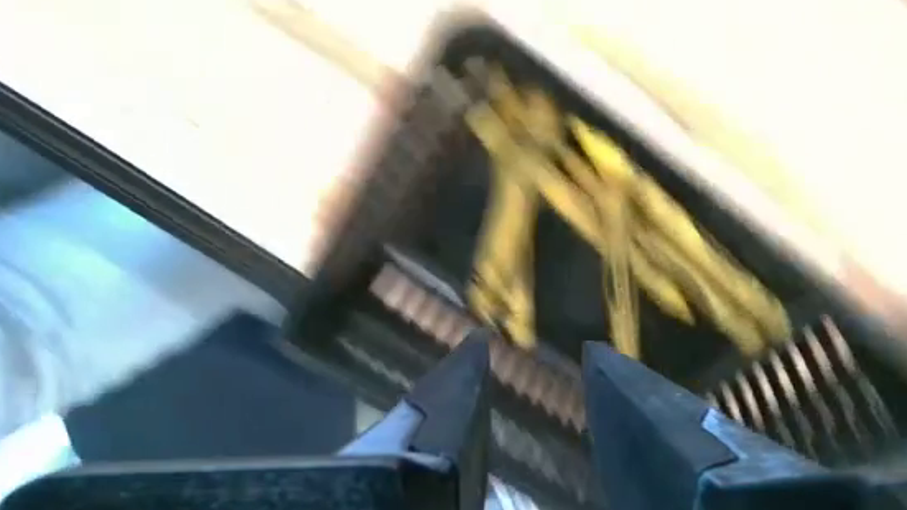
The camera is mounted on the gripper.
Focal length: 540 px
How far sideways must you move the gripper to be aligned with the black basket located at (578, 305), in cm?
right: 1.8 cm

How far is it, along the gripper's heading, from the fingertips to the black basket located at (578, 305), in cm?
8.1 cm

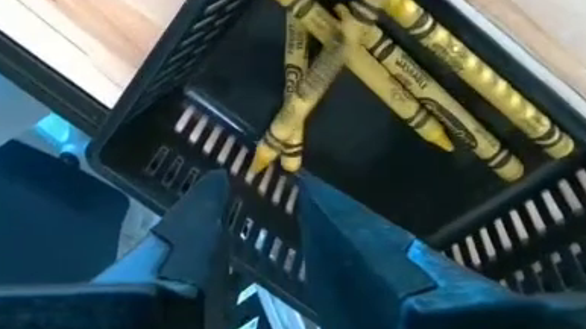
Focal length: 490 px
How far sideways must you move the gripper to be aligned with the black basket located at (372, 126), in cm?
right: 4.6 cm

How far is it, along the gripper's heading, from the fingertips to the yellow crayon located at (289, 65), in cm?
7.9 cm

